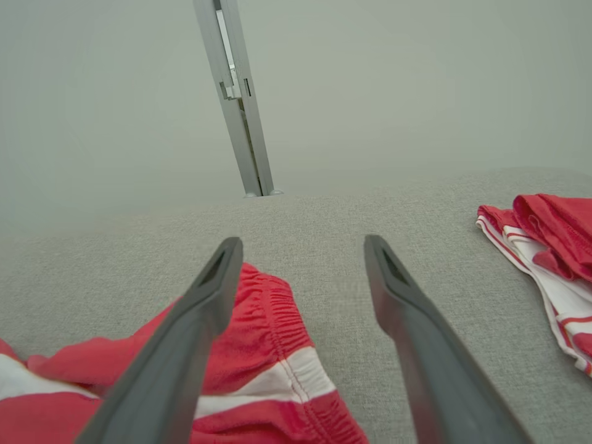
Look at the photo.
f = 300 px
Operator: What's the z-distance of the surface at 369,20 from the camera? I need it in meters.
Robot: 0.571 m
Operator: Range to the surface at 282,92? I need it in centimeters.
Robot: 64.6 cm
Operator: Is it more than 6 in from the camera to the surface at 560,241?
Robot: yes
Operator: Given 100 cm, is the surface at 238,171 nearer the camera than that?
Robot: yes
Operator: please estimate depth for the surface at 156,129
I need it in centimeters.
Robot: 70.4 cm
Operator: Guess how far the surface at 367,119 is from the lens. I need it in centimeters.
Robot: 66.6 cm
